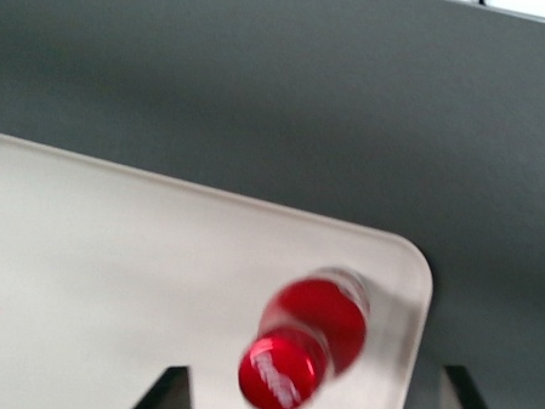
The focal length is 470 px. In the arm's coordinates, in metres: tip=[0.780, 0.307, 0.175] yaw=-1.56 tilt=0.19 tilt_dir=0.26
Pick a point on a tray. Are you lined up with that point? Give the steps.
Tray: pixel (98, 274)
Spot straight below the gripper: (313, 373)
Offset right in the picture: about -0.181 m
Offset up in the picture: about 0.026 m
Picture right, in the arm's axes = (cos(yaw), sin(yaw)) = (cos(-1.56), sin(-1.56)) = (0.011, -1.000)
Picture up, in the arm's axes = (-sin(yaw), cos(yaw)) = (1.000, 0.011)
Move = offset right * picture right + offset up * picture up = -0.181 * (0.011, -1.000) + 0.026 * (1.000, 0.011) = (0.024, 0.181) m
New position = tip + move = (0.780, 0.307) + (0.024, 0.181) = (0.804, 0.488) m
Distance to move = sqrt(0.024^2 + 0.181^2) = 0.183 m
Lined up (within 0.02 m)? 0.183 >= 0.02, so no
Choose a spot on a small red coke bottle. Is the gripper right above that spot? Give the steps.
Small red coke bottle: pixel (312, 333)
Spot straight below the gripper: (313, 373)
Offset right in the picture: about -0.002 m
Offset up in the picture: about 0.011 m
Picture right, in the arm's axes = (cos(yaw), sin(yaw)) = (cos(-1.56), sin(-1.56)) = (0.011, -1.000)
Picture up, in the arm's axes = (-sin(yaw), cos(yaw)) = (1.000, 0.011)
Move = offset right * picture right + offset up * picture up = -0.002 * (0.011, -1.000) + 0.011 * (1.000, 0.011) = (0.011, 0.002) m
New position = tip + move = (0.780, 0.307) + (0.011, 0.002) = (0.791, 0.309) m
Distance to move = sqrt(0.011^2 + 0.002^2) = 0.011 m
Lined up (within 0.02 m)? 0.011 < 0.02, so yes
